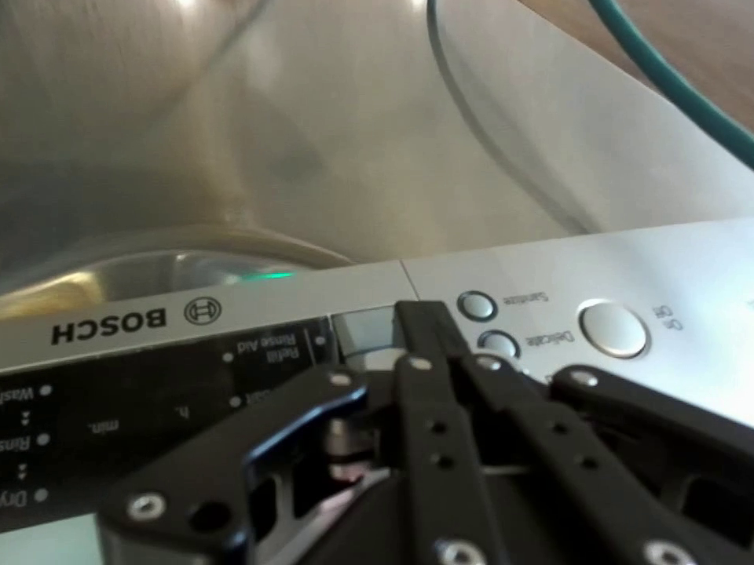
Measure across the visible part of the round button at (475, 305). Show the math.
Actual size ≈ 1.3 cm
Edges: (459, 297), (495, 315)
Size in pixels = √((495 - 459)² + (315 - 297)²) = 40 px
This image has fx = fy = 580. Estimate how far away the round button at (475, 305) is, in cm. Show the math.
Depth = focal length × actual size / size in pixels = 580 × 1.3 / 40 = 18.9 cm
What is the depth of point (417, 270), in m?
0.20
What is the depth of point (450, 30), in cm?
41.0
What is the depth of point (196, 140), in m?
0.30
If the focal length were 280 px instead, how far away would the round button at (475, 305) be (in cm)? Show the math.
Depth = focal length × actual size / size in pixels = 280 × 1.3 / 40 = 9.1 cm
